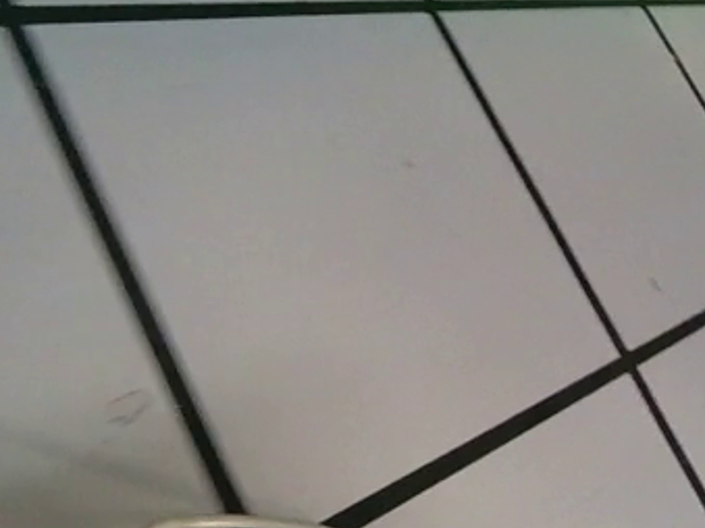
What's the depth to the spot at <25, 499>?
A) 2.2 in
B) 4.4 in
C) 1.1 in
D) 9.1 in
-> B)
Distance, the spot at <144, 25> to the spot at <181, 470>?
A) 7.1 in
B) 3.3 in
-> B)
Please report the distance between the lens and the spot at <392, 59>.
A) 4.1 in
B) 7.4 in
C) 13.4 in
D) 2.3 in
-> B)
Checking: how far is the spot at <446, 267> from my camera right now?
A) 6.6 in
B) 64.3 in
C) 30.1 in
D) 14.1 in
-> A)
